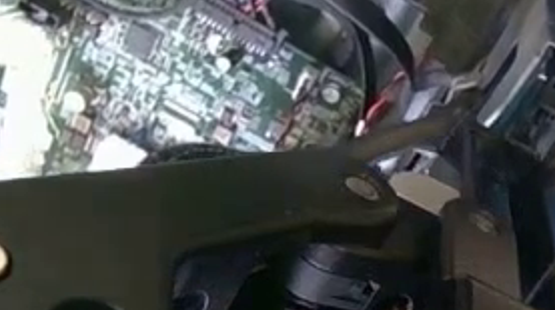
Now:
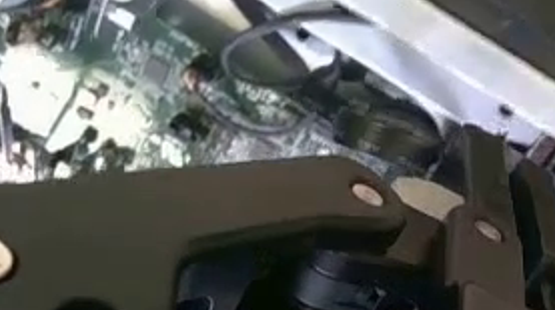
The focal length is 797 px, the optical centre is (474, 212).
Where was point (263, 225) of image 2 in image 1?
on the gripper
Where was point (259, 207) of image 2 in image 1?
on the gripper
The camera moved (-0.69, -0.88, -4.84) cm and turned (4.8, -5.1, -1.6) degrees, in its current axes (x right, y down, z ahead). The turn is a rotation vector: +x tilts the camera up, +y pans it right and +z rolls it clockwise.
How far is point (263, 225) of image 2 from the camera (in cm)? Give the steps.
Match in image 1: it moves with the camera, so can't triangulate
Estimated depth ~ 9.7 cm
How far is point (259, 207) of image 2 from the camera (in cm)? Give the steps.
Match in image 1: it moves with the camera, so can't triangulate
Estimated depth ~ 10.0 cm
